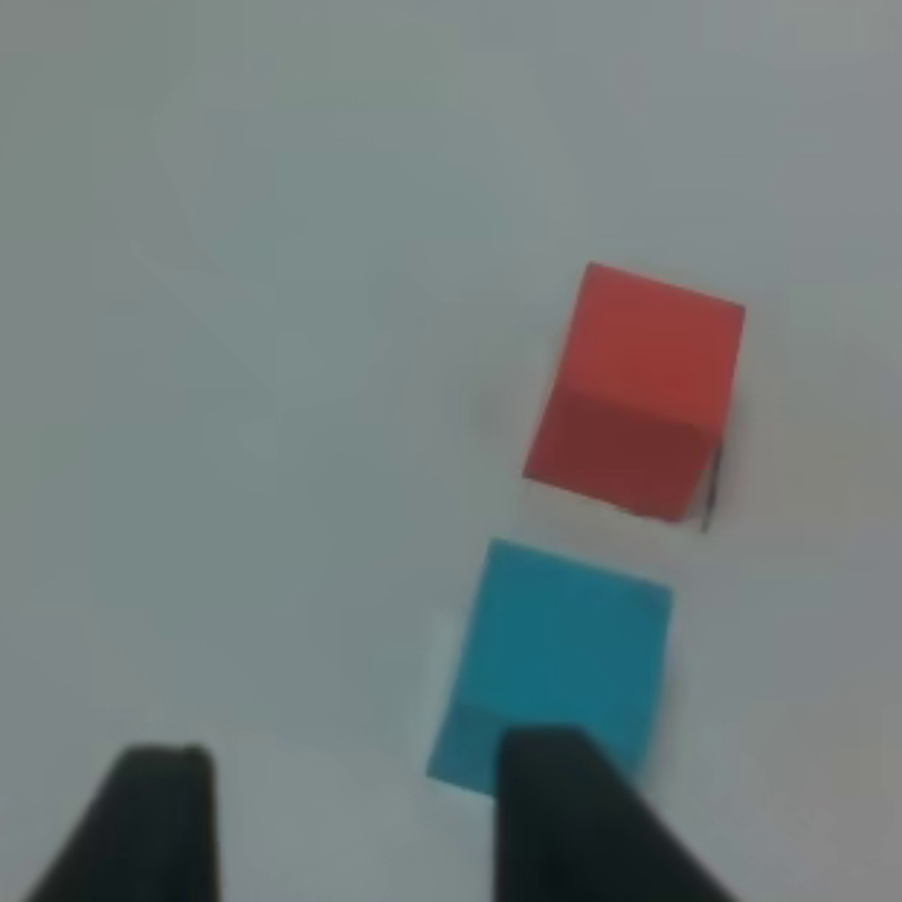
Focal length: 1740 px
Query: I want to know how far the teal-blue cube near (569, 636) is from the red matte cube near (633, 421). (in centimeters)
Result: 6.5
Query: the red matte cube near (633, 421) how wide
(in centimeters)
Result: 3.9
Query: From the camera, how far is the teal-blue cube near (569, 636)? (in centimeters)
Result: 36.6
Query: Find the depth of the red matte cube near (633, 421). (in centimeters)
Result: 40.8
